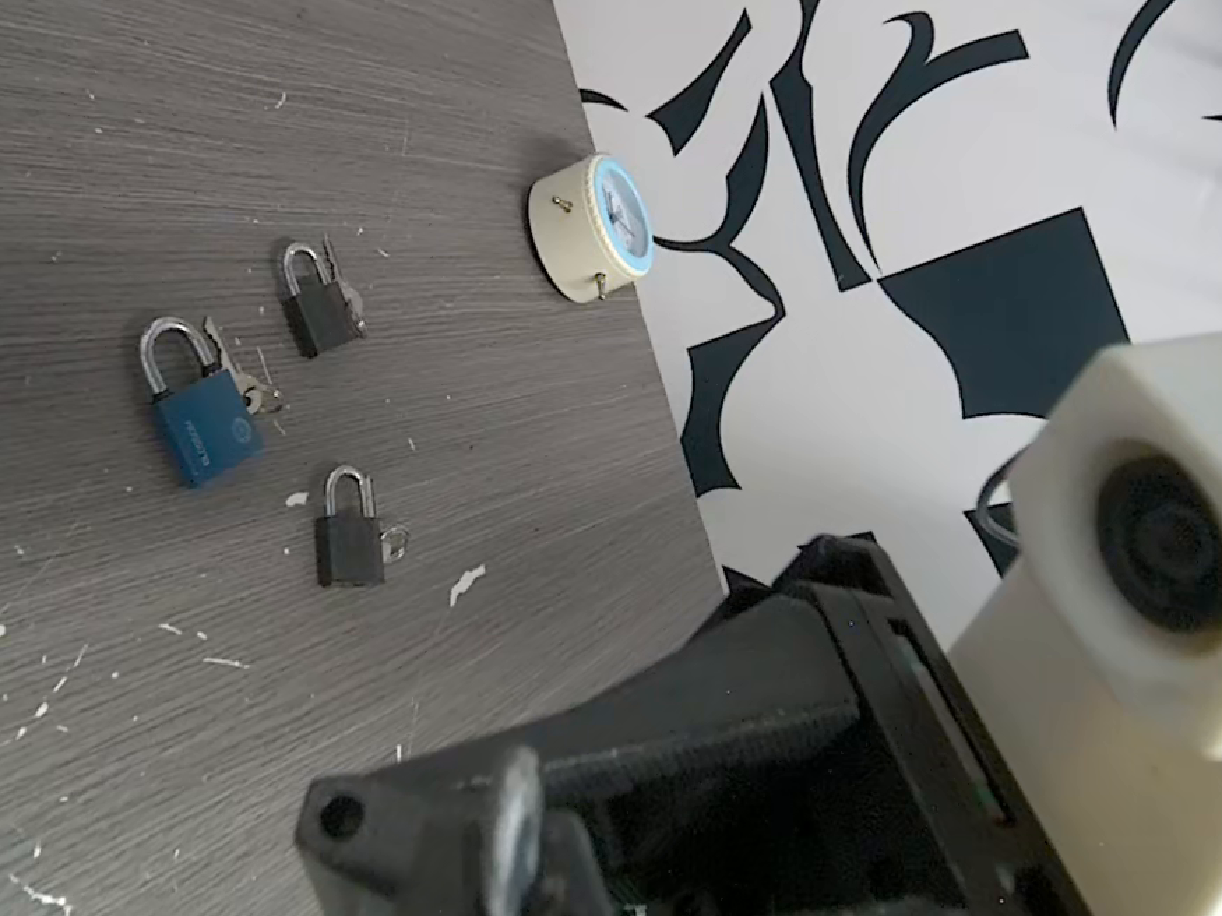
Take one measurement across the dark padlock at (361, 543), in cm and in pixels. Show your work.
Actual size ≈ 4.9 cm
Endpoints: (361, 472), (361, 585)
Apparent size = 585 − 472 = 113 px
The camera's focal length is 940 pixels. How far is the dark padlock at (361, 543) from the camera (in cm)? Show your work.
Depth = focal length × actual size / apparent size = 940 × 4.9 / 113 = 40.8 cm
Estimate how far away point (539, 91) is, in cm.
70.2
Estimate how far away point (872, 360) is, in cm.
69.1
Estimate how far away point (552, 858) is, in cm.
8.8
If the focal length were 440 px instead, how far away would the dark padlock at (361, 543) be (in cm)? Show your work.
Depth = focal length × actual size / apparent size = 440 × 4.9 / 113 = 19.1 cm
